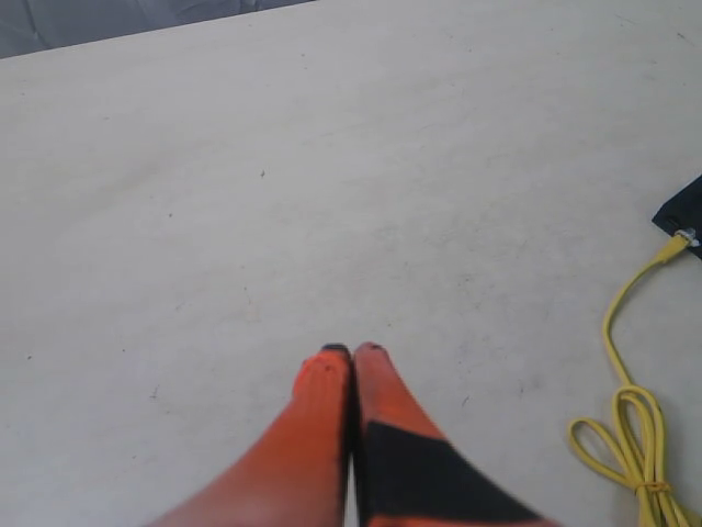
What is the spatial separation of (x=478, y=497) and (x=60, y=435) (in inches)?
14.11

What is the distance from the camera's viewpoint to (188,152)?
48.3 cm

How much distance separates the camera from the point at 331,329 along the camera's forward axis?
38.6 centimetres

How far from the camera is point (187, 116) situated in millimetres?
508

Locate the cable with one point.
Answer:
[631,422]

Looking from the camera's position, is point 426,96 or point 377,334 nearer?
point 377,334

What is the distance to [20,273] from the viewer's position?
0.414 meters

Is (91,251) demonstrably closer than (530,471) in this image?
No

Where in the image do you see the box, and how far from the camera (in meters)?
(686, 212), 0.399 meters

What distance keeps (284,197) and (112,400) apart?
198 millimetres

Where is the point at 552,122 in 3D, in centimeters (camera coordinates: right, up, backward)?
(18.7, 10.7, -50.0)

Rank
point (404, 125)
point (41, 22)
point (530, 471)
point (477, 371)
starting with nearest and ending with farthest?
point (530, 471) → point (477, 371) → point (404, 125) → point (41, 22)

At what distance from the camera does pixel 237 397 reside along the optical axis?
0.360 metres

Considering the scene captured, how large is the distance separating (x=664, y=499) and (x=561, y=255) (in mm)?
176

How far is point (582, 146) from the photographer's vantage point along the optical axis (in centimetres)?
48.2

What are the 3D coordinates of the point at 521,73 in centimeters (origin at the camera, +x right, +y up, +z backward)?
(17.1, 16.4, -53.8)

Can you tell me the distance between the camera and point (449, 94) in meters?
0.522

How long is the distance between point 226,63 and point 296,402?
0.518 meters

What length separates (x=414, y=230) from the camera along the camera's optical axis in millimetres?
434
